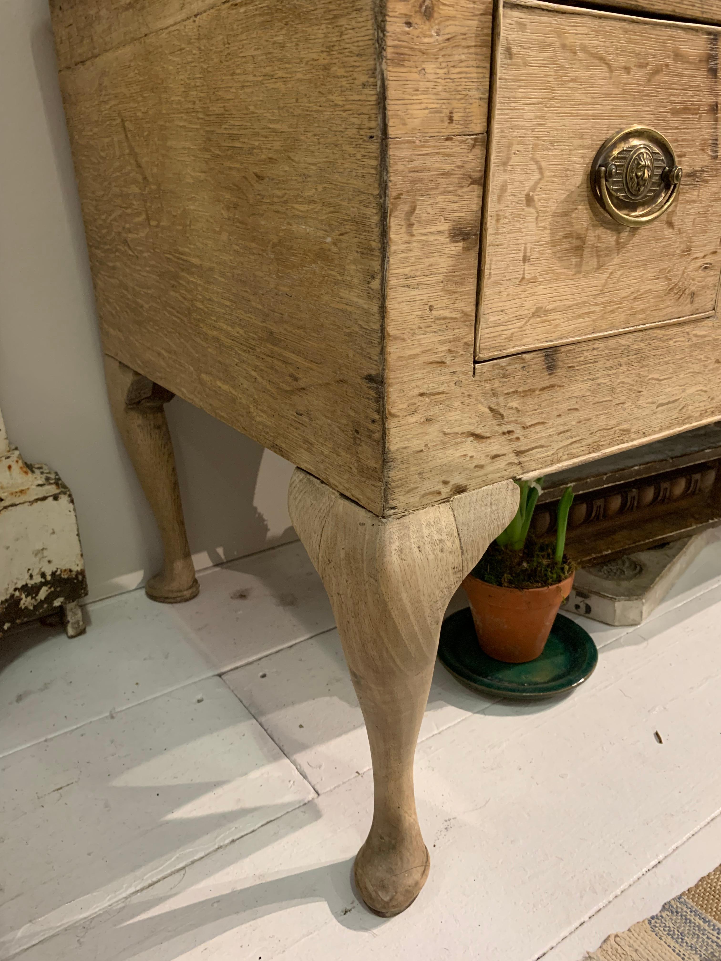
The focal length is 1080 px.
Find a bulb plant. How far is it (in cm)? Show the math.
Position in the image: (526, 549)
Opposite edges: (507, 586), (569, 486)
Size in the image = sqrt((569 - 507)**2 + (586 - 486)**2) = 118 px
True size ~ 12.0 cm
Depth = focal length * true size / size in the image = 1080 * 12.0 / 118 = 109.8 cm
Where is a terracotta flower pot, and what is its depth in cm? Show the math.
Position in the image: (514, 617)
Opposite edges: (473, 621), (558, 612)
Size in the image = sqrt((558 - 473)**2 + (621 - 612)**2) = 85 px
True size ~ 8.6 cm
Depth = focal length * true size / size in the image = 1080 * 8.6 / 85 = 109.3 cm
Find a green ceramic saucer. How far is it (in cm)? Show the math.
Position in the image: (517, 678)
Opposite edges: (438, 655), (594, 665)
Size in the image = sqrt((594 - 438)**2 + (665 - 655)**2) = 156 px
True size ~ 16.0 cm
Depth = focal length * true size / size in the image = 1080 * 16.0 / 156 = 110.8 cm
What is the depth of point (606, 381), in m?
0.82
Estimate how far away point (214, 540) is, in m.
1.36
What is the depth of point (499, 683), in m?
1.08
